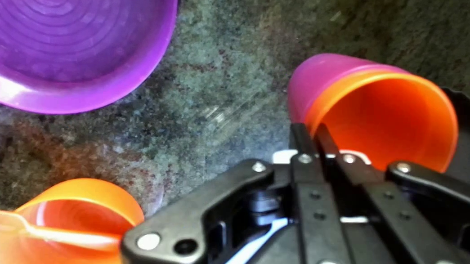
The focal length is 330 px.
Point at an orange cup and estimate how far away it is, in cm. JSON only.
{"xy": [385, 110], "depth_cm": 21.0}
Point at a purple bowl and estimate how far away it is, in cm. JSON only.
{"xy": [67, 11], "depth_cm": 24.3}
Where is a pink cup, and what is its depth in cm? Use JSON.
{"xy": [325, 67], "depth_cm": 19.5}
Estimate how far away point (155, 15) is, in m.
0.250
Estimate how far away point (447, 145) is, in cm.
16.8
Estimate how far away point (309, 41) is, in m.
0.274
